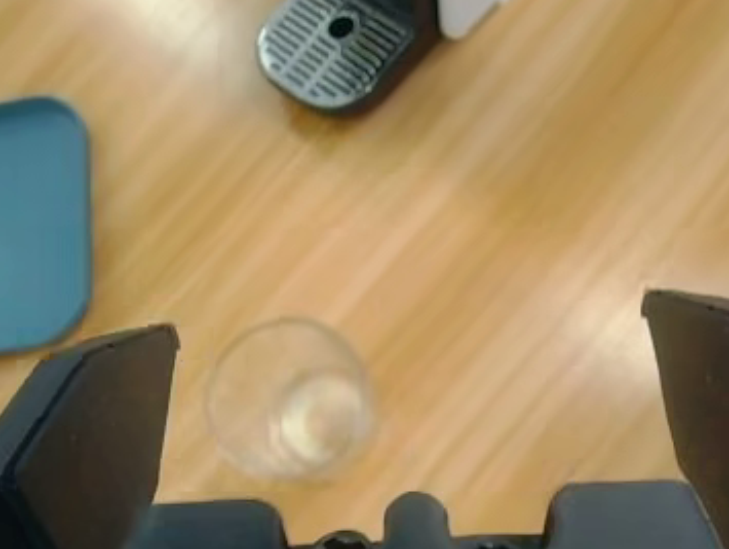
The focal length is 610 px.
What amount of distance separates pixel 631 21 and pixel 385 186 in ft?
0.61

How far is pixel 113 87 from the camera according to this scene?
442 millimetres

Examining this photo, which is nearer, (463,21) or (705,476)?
(705,476)

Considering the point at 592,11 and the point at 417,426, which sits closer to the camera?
the point at 417,426

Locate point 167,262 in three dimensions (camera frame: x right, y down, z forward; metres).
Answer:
(-0.120, -0.006, 0.391)

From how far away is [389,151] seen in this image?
390mm

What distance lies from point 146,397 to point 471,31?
0.36m

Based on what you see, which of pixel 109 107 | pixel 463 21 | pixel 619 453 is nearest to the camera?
pixel 619 453

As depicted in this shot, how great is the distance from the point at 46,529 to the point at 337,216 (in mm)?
311

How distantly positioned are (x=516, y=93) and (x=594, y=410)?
200 millimetres

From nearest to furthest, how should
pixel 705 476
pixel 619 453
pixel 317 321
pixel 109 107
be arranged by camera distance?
pixel 705 476 → pixel 619 453 → pixel 317 321 → pixel 109 107

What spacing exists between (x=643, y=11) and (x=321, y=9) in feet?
0.66

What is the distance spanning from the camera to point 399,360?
0.34 m

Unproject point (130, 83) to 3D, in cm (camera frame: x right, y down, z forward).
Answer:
(-15.2, -12.3, 44.1)

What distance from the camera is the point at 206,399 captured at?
0.35 meters

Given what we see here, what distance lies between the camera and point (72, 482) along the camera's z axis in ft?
0.28

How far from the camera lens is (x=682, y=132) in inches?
14.20

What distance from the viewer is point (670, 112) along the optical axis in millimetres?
367

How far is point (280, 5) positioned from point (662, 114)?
0.24 m

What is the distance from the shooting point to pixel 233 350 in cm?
36.3

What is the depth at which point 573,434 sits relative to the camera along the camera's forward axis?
12.23 inches

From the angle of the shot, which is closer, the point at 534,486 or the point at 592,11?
the point at 534,486

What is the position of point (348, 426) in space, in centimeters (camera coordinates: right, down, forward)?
(-1.0, 8.4, 33.4)
